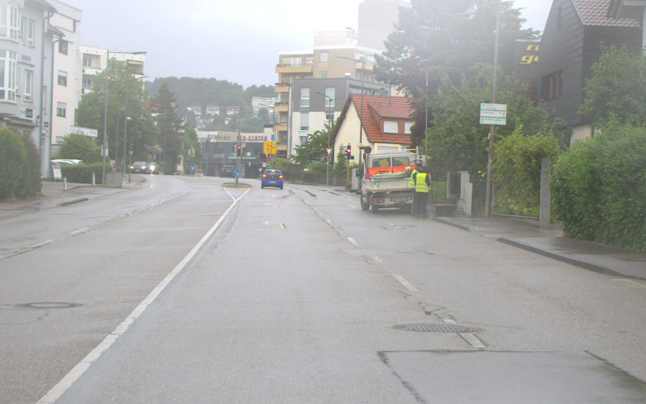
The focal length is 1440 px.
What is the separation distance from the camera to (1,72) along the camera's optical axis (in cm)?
6956

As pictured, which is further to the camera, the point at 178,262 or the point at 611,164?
the point at 611,164

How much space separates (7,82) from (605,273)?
51.9 metres

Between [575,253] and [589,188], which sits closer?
[575,253]

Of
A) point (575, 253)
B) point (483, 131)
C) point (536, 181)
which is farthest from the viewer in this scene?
point (483, 131)

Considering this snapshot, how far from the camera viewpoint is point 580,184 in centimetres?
3027

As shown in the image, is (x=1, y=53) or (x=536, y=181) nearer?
(x=536, y=181)

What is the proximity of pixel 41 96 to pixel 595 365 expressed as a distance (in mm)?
69795

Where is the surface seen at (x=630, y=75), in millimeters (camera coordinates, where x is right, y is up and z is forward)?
(6554, 2683, 30609)

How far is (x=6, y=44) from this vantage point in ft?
228

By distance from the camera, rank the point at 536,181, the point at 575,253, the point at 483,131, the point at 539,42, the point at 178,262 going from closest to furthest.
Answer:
the point at 178,262
the point at 575,253
the point at 536,181
the point at 483,131
the point at 539,42

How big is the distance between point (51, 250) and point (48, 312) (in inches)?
432

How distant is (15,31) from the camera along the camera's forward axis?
229ft

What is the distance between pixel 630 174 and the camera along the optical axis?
1060 inches

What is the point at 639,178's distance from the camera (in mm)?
26702

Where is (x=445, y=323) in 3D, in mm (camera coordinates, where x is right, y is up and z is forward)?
(1280, -1269, 15079)

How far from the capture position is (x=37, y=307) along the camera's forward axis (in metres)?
16.1

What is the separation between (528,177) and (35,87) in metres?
42.6

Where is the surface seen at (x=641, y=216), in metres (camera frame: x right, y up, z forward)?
(5.89, -0.27, 26.59)

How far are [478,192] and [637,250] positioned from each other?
22.3 meters

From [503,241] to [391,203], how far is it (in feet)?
65.8

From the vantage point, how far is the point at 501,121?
4450 cm

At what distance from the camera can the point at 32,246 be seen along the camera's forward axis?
27618 millimetres
